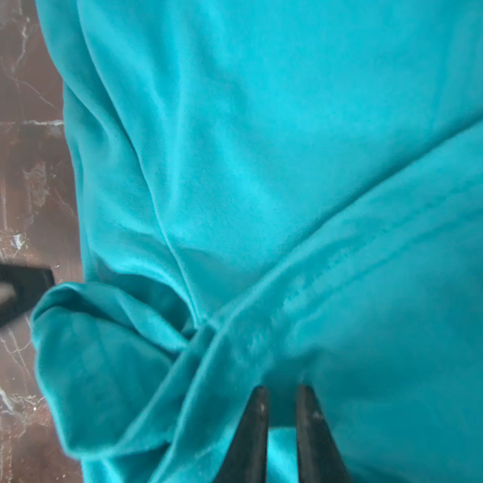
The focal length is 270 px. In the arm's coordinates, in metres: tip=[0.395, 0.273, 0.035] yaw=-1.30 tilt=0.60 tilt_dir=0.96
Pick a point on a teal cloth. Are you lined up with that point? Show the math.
Teal cloth: at (375, 207)
Spot straight below the gripper: (277, 396)
Error right in the image ≈ 0.032 m
Error up in the image ≈ 0.061 m
Image right, in the arm's axes = (cos(yaw), sin(yaw)) = (cos(-1.30), sin(-1.30)) = (0.267, -0.964)
Image up, in the arm's axes = (-sin(yaw), cos(yaw)) = (0.964, 0.267)
Move = error right × image right + error up × image up = 0.032 × (0.267, -0.964) + 0.061 × (0.964, 0.267) = (0.067, -0.015) m
Target = tip + move = (0.395, 0.273) + (0.067, -0.015) = (0.462, 0.258) m
Length of the move = √(0.067² + (-0.015)²) = 0.069 m
Lined up (within 0.02 m)? 0.069 ≥ 0.02, so no
